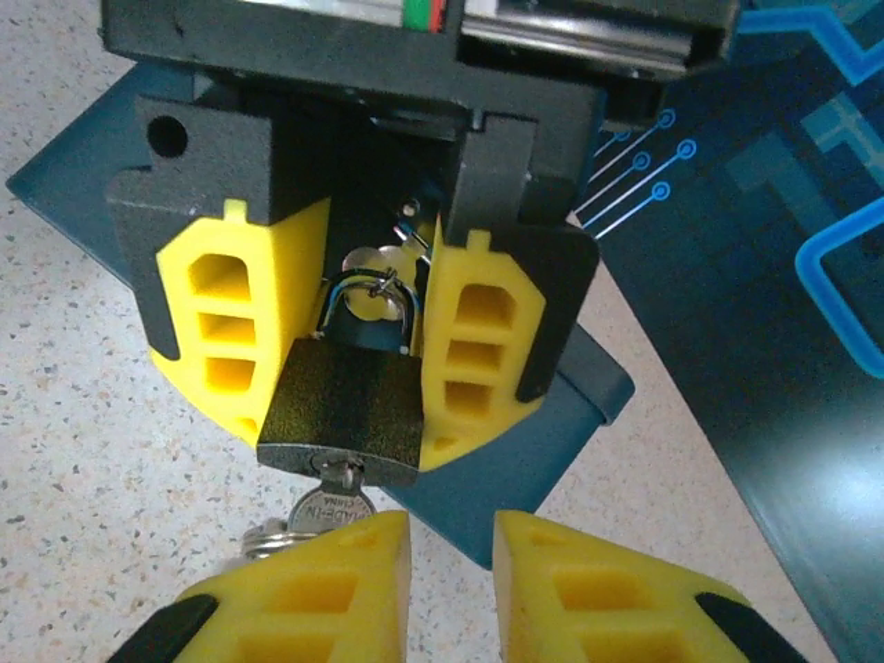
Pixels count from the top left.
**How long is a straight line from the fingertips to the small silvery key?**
Straight-line range from the fingertips to the small silvery key: 1 inch.

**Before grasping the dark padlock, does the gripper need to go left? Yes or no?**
Yes.

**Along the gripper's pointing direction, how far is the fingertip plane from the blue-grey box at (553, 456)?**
The gripper's remaining advance to be level with the blue-grey box is 2 inches.

